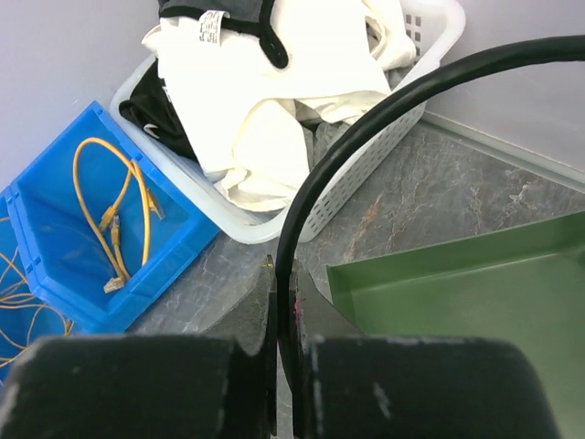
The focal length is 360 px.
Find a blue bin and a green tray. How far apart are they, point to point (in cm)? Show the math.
Blue bin: pixel (68, 267), depth: about 36.6 cm
Green tray: pixel (510, 283), depth: about 27.0 cm
Gap across the image: about 39.8 cm
Depth gap = 36.6 - 27.0 = 9.6 cm
Total distance = sqrt(gap across the image^2 + depth gap^2) = sqrt(39.8^2 + 9.6^2) = 40.9 cm
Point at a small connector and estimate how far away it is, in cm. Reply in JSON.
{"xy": [114, 283], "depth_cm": 34.3}
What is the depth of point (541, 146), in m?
0.33
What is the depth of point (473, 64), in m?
0.10
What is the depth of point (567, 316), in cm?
24.7
